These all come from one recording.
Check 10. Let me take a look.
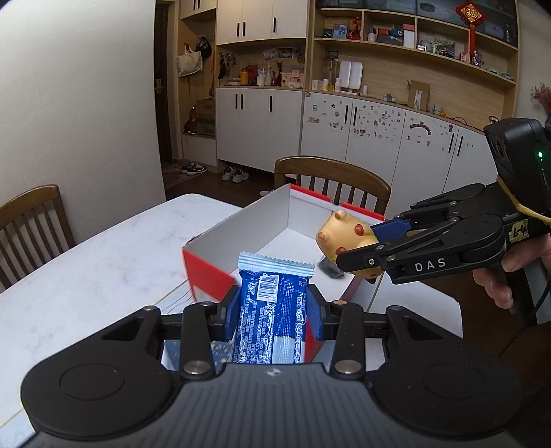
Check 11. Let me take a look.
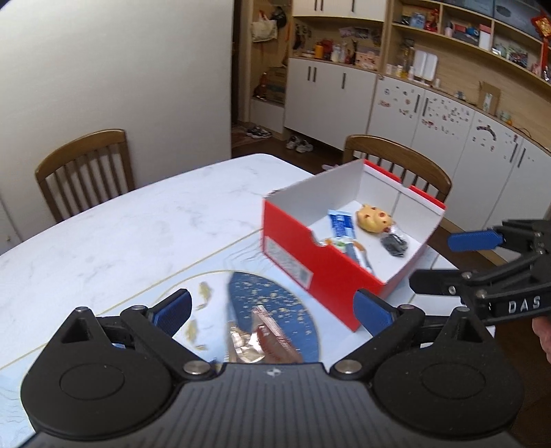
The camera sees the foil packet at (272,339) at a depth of 27.8 cm.
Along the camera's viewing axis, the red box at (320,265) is 33.5 cm out.
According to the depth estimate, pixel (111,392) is 4.2 cm from the camera.
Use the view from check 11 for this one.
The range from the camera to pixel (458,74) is 137.7 cm.
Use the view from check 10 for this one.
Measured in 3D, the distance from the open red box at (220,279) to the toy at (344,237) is 16.3 cm.
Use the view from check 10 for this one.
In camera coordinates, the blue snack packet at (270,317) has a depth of 13.9 cm.
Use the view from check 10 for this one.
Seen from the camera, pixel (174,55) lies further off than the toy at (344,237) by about 211.7 cm.
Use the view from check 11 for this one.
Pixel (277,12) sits 227.6 cm from the camera.
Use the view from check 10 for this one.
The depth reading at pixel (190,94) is 275.0 cm.
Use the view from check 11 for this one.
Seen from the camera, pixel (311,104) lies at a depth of 230.3 cm.
